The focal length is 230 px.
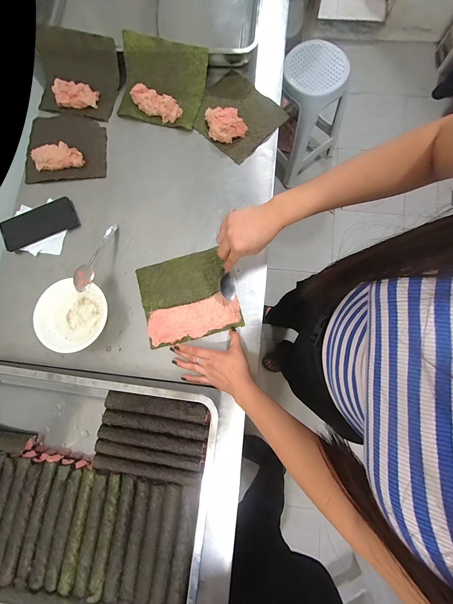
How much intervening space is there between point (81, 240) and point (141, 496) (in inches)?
20.89

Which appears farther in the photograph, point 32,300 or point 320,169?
point 320,169

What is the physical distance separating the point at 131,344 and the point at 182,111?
0.566 m

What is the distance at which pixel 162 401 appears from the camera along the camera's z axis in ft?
1.453

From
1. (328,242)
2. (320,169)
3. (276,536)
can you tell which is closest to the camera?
(276,536)

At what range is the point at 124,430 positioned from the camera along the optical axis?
0.440 meters

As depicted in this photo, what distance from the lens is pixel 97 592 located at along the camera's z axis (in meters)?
0.400

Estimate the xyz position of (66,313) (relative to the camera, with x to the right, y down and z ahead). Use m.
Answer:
(-0.339, 0.025, 0.492)

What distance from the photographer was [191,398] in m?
0.423

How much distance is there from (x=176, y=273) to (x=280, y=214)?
0.257 m

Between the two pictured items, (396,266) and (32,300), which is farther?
(32,300)

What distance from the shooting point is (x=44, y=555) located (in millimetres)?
409

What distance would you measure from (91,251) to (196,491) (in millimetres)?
524

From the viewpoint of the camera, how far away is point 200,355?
455 millimetres

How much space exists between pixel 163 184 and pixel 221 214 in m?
0.155

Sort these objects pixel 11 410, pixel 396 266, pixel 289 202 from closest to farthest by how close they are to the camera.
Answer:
pixel 396 266, pixel 289 202, pixel 11 410

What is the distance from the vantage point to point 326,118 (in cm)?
124.4

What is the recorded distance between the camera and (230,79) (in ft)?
1.878

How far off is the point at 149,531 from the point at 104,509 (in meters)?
0.089

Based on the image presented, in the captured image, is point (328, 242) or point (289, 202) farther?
point (328, 242)

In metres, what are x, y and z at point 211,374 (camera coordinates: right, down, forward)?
(-0.029, 0.141, 0.447)

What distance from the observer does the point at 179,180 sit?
1.756 ft

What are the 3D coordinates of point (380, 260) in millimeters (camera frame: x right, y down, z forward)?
(116, -31, 175)
